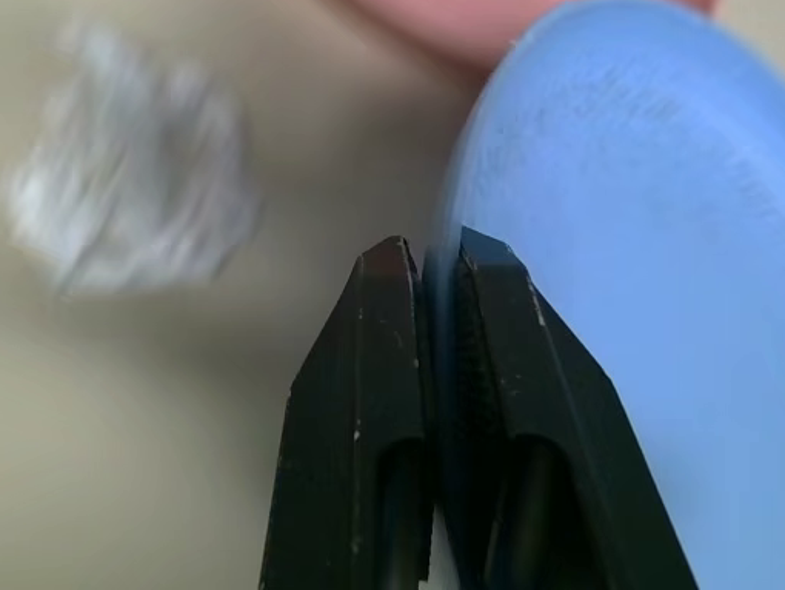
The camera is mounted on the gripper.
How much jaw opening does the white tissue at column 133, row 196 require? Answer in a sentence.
The white tissue at column 133, row 196 has a width of 5.2 centimetres.
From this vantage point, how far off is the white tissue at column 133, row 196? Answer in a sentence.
The depth of the white tissue at column 133, row 196 is 13.9 centimetres.
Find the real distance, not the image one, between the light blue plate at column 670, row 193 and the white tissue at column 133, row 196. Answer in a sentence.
The distance of the light blue plate at column 670, row 193 from the white tissue at column 133, row 196 is about 13.5 centimetres.
